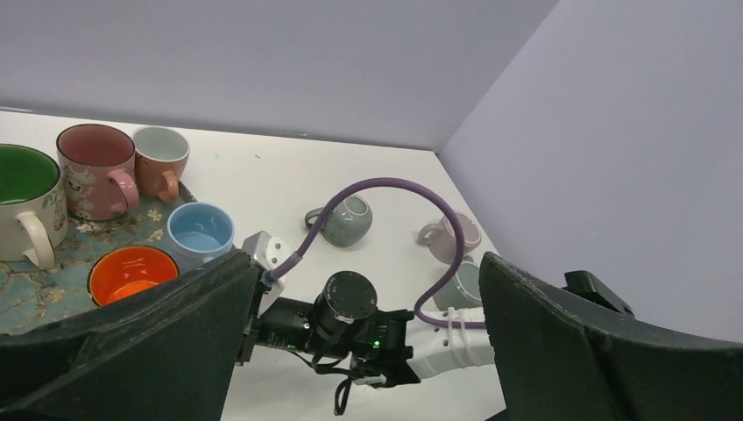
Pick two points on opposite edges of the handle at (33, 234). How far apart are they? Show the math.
Real span ~ 6.8 cm
Opposite edges: (29, 210), (41, 268)
Span in the image = sqrt((41 - 29)**2 + (268 - 210)**2) = 59 px
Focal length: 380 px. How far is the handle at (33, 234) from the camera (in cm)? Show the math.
Distance from the camera = focal length * real span / span in the image = 380 * 6.8 / 59 = 43.8 cm
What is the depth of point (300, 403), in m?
0.539
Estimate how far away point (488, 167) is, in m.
1.070
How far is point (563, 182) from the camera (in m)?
0.898
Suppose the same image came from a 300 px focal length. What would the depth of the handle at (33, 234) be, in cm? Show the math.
Distance from the camera = focal length * real span / span in the image = 300 * 6.8 / 59 = 34.6 cm
